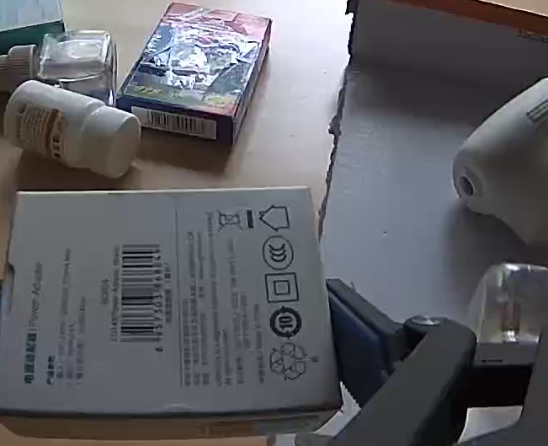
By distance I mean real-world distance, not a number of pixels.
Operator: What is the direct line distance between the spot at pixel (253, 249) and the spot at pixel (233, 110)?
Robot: around 6.1 inches
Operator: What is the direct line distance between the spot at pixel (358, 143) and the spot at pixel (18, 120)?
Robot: around 6.1 inches
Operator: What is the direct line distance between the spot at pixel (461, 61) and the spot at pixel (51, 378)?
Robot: around 10.9 inches
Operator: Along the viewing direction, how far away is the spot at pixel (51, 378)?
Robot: around 4.4 inches
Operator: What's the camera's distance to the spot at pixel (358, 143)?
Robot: around 11.5 inches
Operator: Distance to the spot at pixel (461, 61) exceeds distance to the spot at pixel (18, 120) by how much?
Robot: around 2.5 inches
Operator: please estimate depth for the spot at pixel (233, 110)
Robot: around 10.9 inches
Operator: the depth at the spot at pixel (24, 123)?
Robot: around 10.0 inches
